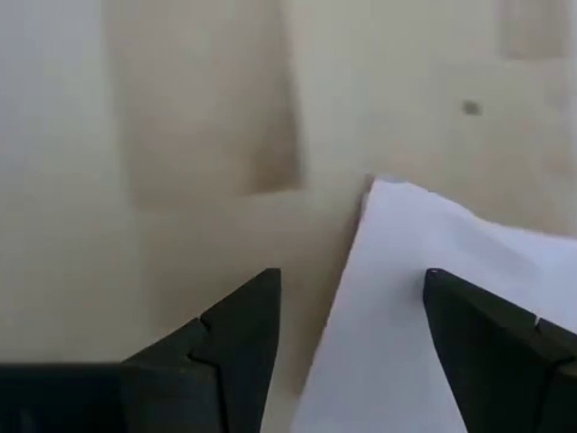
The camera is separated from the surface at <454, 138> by 0.11 m.
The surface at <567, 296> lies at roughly 0.14 m from the camera.
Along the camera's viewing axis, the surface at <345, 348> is 0.11 m out.
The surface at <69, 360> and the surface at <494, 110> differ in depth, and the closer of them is the surface at <69, 360>.
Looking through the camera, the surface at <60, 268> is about 0.09 m away.
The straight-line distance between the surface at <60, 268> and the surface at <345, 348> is 0.08 m.
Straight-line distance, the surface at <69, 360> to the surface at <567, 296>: 0.16 m.
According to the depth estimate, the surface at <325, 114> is 0.10 m from the camera.
